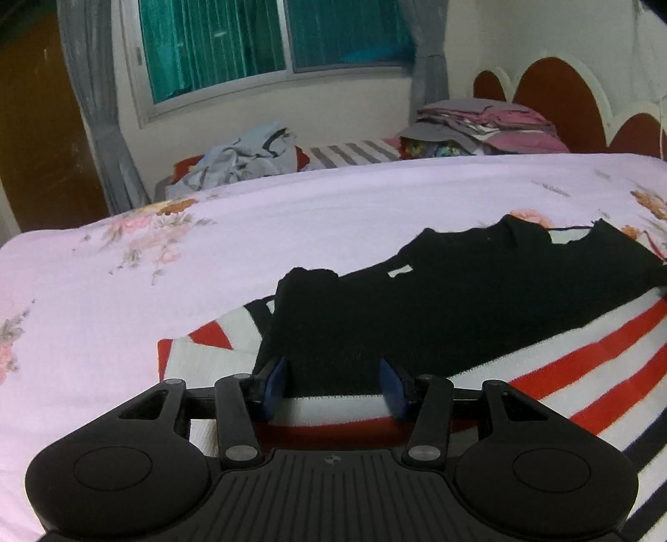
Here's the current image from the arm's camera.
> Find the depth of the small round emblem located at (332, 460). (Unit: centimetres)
6.0 centimetres
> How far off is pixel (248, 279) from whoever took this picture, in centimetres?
23.8 centimetres
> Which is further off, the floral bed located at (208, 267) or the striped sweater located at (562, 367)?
the floral bed
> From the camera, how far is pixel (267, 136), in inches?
47.8 inches
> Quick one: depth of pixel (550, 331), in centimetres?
15.3 centimetres
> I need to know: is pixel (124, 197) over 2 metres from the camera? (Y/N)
N
